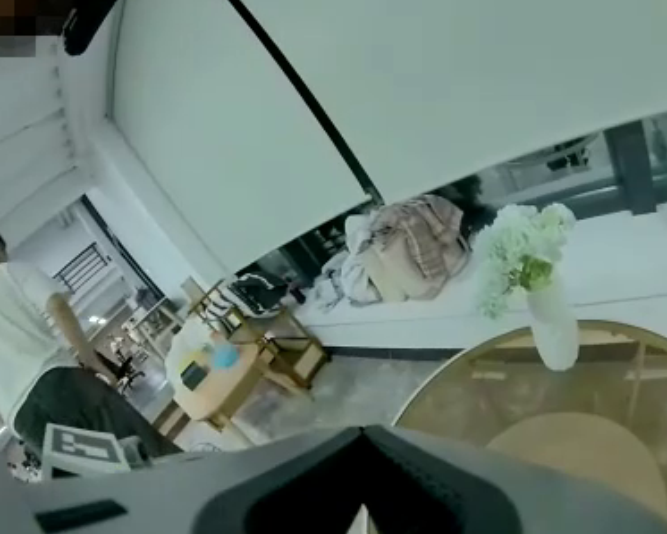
**Question:** Find the depth of the spot at [505, 304]. Use inches. Answer in a sentence.
**Answer:** The depth of the spot at [505, 304] is 11.3 inches.

**Question:** Which is closer to where the photo was taken from, the spot at [301, 325] or the spot at [129, 234]? Answer in a sentence.
**Answer:** Between the spot at [301, 325] and the spot at [129, 234], the one that comes first in depth is the spot at [301, 325].

**Question:** Determine the additional camera distance of the spot at [344, 190] over the spot at [458, 109]. Use inches. Answer in a sentence.
**Answer:** The depth gap between the spot at [458, 109] and the farther spot at [344, 190] is 16.6 inches.

**Question:** the depth at the spot at [279, 388] in inches? Answer in a sentence.
**Answer:** Relative to the camera, the spot at [279, 388] sits at a depth of 71.3 inches.

**Question:** Could you tell me how far apart the spot at [279, 388] and the spot at [505, 304] really are in inches? Answer in a sentence.
**Answer:** The actual distance between the spot at [279, 388] and the spot at [505, 304] is close to 72.1 inches.

**Question:** How much distance separates the camera from the spot at [601, 200] in inches? Answer in a sentence.
**Answer:** The image puts the spot at [601, 200] at a depth of 24.6 inches.

**Question:** From the spot at [458, 109], how far is the spot at [301, 325] in inches? Answer in a sentence.
**Answer:** The Euclidean distance from the spot at [458, 109] to the spot at [301, 325] measures 55.2 inches.

